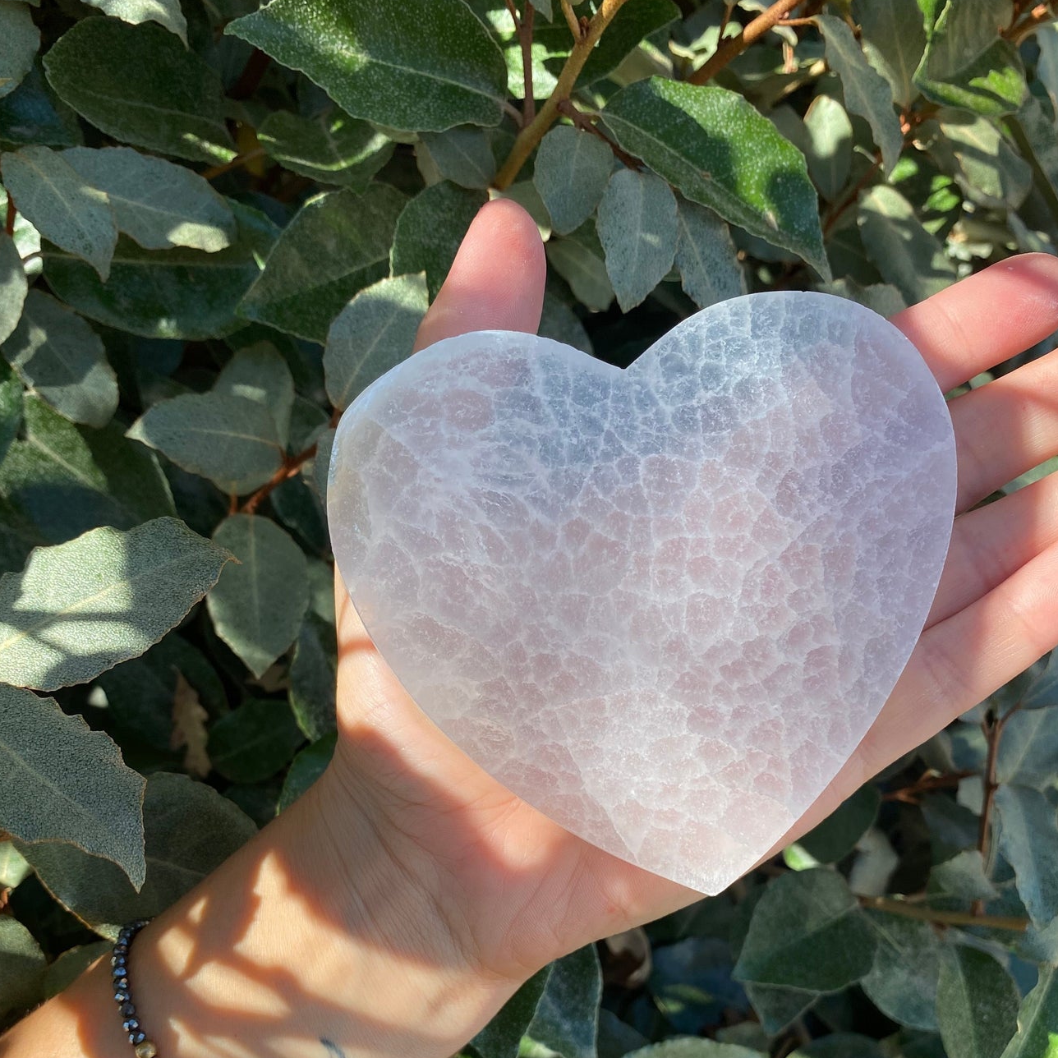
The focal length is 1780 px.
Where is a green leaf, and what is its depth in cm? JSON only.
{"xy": [386, 51], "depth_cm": 36.7}
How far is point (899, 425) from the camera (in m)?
0.38
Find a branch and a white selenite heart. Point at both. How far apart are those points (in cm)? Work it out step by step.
Branch: at (762, 24), depth ≈ 40.2 cm
White selenite heart: at (654, 564), depth ≈ 36.4 cm
Gap in the image plane ≈ 12.7 cm
Depth gap = 40.2 - 36.4 = 3.8 cm
Straight-line distance = √(gap in the image plane² + depth gap²) = √(12.7² + 3.8²) = 13.3 cm
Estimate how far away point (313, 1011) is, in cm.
38.0
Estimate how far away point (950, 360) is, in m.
0.42
